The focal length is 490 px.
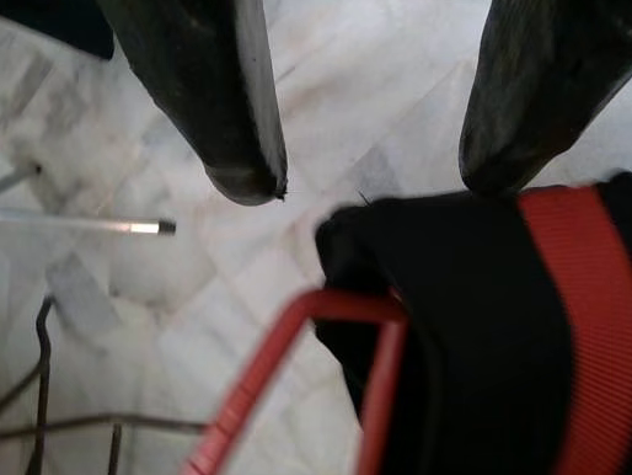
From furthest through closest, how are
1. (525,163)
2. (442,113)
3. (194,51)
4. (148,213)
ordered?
(148,213), (442,113), (525,163), (194,51)

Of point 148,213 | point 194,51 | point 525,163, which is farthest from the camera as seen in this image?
point 148,213

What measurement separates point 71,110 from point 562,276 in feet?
4.046

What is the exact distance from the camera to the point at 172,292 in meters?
1.031

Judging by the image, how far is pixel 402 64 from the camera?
74.9 centimetres

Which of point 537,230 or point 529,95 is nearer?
point 529,95

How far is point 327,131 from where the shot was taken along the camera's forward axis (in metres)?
0.821

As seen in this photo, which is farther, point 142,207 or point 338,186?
point 142,207

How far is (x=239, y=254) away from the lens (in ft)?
3.071

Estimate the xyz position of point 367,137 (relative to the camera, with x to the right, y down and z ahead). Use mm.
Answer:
(82, -162, 789)

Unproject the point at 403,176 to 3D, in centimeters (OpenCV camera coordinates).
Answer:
(13.8, -9.6, 76.7)

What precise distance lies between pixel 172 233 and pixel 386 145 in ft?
1.596

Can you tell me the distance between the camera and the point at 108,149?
1079 mm

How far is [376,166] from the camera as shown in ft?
2.581

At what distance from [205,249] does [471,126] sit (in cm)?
91.4

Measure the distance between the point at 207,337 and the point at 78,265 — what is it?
1.352 feet

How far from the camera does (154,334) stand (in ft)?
3.522

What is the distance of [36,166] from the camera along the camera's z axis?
3.998ft

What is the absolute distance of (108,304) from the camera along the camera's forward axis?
1.138 metres

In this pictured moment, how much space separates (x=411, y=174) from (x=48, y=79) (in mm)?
907

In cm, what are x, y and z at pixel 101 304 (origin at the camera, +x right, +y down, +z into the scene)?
(-49.8, 15.6, 115.4)

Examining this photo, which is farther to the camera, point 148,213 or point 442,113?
point 148,213

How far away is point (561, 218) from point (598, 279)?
0.014m
